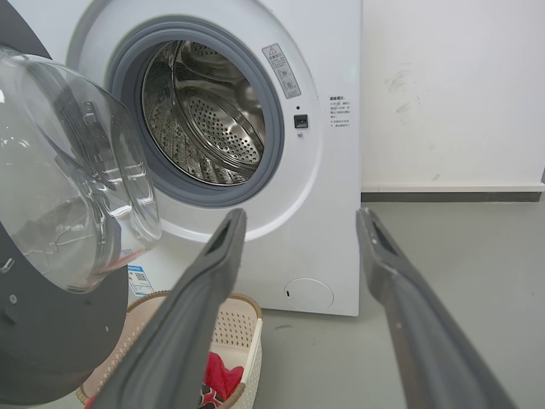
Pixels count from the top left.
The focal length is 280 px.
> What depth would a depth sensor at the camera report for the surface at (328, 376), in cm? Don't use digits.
Fifty-six centimetres
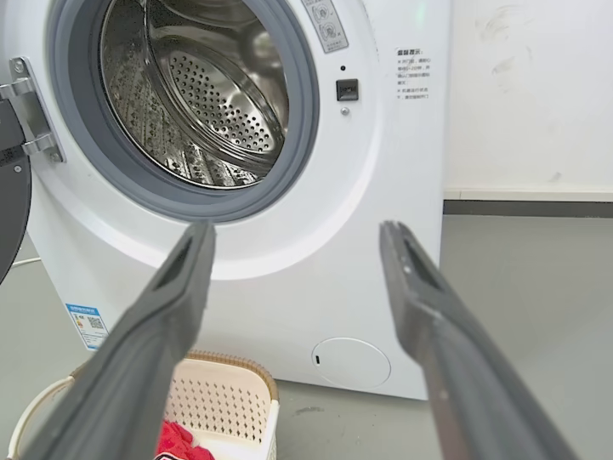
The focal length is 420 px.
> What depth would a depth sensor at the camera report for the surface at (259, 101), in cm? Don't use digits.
Eighty-four centimetres
